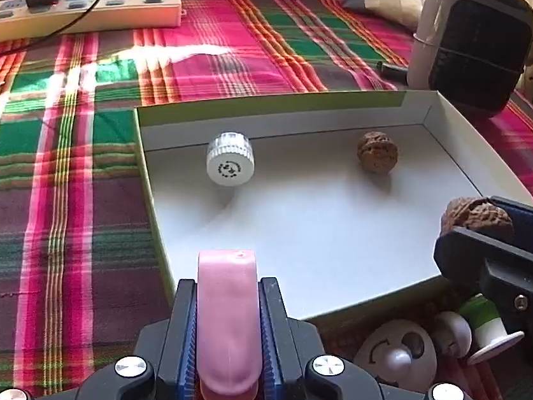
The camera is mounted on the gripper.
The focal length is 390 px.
with the walnut as reference, is the pink clip up or down in the image
down
The white cap at (230, 158): which way does the walnut have to move to get there, right or left?
left
Can you tell me if the pink clip is right or left of the white round toy in this shot?
left
To get the small heater over to the walnut, would it have to go right or left in the image?
left
Imagine someone sliding the walnut over to the green-and-white spool. Right or left, in the image?
right
